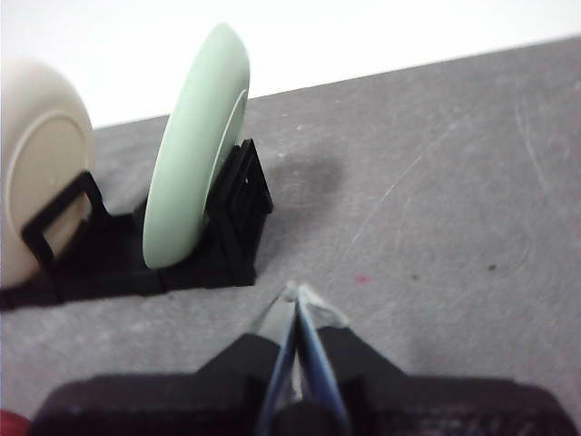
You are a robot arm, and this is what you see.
the spot at pixel (x=451, y=69) distance from the spot at pixel (x=449, y=191) (cm) = 36.4
additional distance the spot at pixel (x=318, y=238) beyond the spot at pixel (x=300, y=296) (cm) = 24.1
more distant: the spot at pixel (x=150, y=282) or the spot at pixel (x=451, y=69) = spot at pixel (x=451, y=69)
